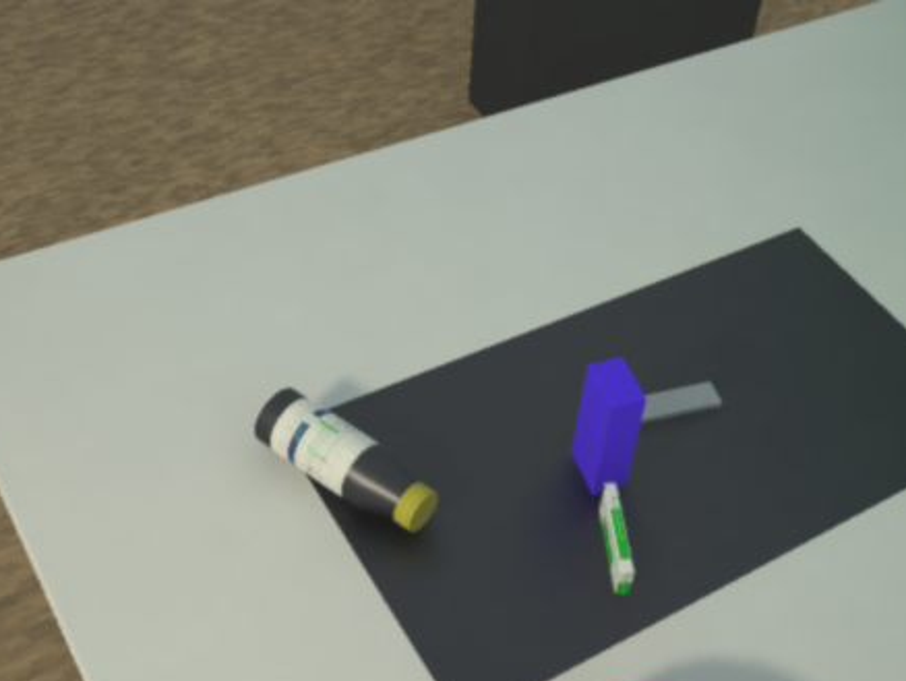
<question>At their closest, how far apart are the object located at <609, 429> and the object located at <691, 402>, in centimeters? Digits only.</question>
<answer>3</answer>
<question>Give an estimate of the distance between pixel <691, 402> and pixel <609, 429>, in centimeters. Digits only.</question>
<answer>13</answer>
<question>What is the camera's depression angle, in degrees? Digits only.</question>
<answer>47</answer>
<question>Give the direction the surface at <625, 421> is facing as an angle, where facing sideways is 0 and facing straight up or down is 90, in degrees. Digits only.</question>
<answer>0</answer>
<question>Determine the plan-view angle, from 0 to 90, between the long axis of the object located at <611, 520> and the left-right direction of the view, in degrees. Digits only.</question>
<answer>85</answer>
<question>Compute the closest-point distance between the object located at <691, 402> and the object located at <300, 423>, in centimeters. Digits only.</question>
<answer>16</answer>
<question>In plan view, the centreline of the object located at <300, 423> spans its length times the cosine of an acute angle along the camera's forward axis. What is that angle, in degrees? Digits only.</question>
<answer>55</answer>
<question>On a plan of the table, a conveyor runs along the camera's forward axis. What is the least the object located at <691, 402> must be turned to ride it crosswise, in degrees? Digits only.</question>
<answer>17</answer>
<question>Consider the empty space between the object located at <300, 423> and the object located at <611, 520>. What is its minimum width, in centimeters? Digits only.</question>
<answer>11</answer>
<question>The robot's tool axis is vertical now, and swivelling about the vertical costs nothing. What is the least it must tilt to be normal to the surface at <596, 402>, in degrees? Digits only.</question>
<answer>89</answer>
